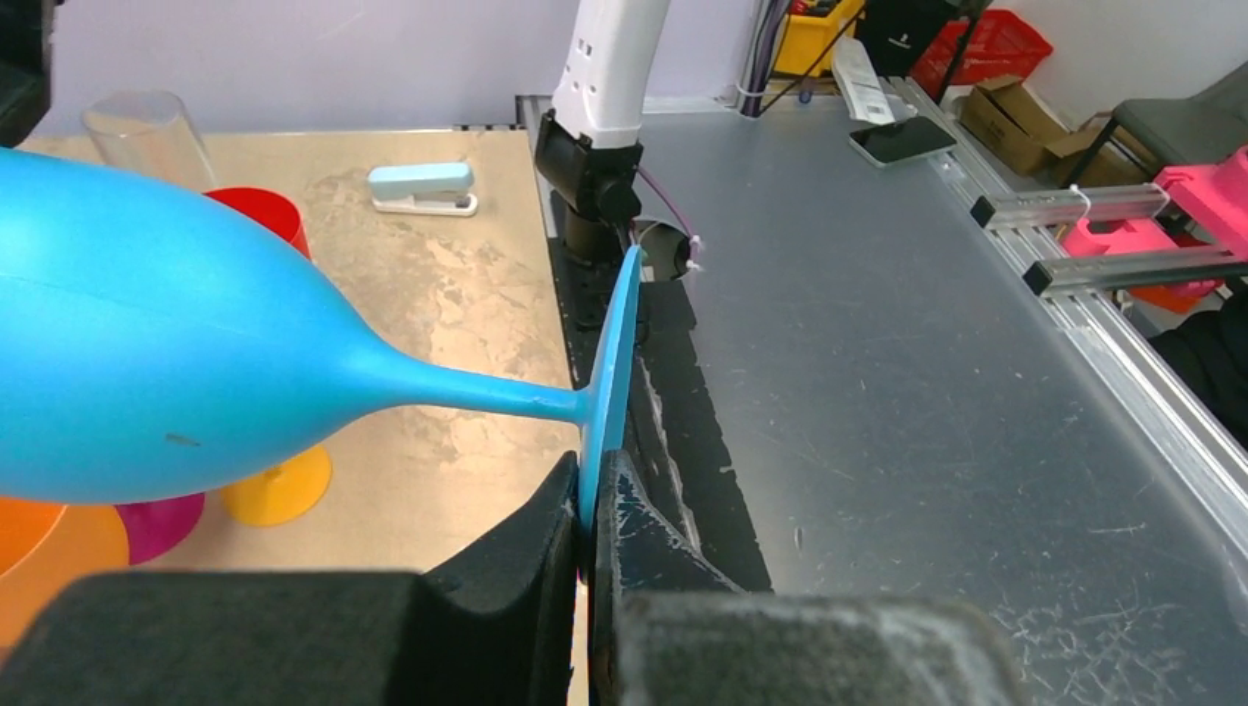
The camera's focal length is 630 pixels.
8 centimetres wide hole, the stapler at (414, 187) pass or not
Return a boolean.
True

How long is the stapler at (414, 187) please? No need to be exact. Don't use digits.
Ten centimetres.

